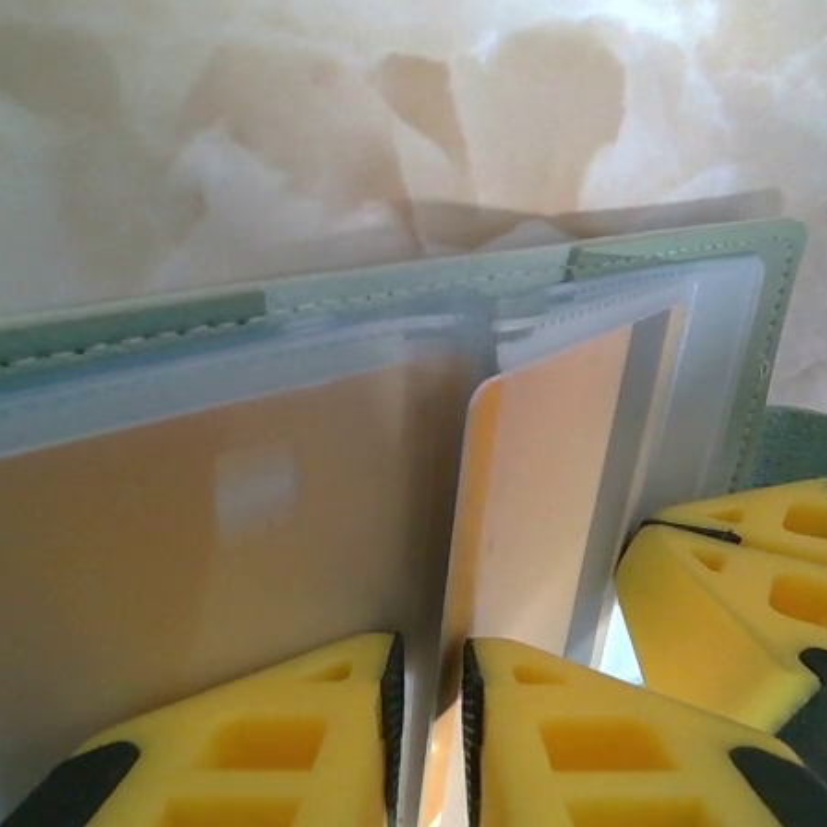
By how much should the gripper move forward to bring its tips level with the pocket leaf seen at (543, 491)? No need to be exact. About 0.02 m.
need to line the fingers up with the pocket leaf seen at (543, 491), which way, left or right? Right.
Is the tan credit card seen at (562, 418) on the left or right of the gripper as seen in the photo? Right.
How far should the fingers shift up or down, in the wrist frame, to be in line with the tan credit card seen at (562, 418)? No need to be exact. Up: 0.03 m.
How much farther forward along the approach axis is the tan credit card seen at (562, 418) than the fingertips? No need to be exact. About 0.02 m.
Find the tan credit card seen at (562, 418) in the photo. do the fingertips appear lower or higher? Lower.
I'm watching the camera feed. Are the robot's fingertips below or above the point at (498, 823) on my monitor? Above.
